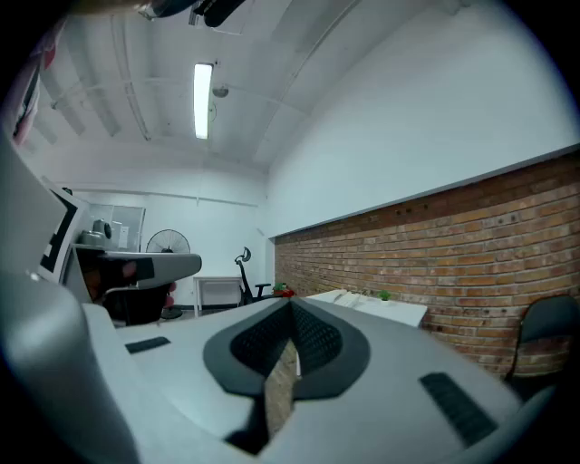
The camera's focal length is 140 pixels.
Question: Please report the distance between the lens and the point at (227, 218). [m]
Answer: 2.48

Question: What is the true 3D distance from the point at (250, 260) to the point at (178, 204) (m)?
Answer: 1.71

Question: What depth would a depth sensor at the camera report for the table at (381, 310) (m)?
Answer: 0.65

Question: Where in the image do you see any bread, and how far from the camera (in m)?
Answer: not in the image

